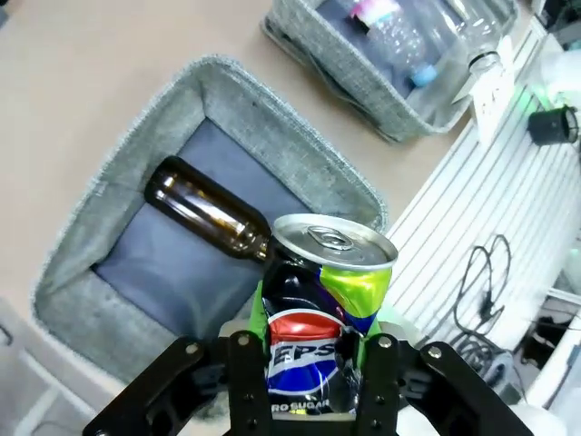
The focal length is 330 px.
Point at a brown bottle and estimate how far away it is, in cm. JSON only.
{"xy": [204, 212], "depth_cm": 30.2}
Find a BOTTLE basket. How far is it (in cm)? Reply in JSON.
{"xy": [119, 163], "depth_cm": 23.5}
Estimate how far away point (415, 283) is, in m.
0.56
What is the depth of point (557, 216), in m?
0.62
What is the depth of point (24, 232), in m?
0.32
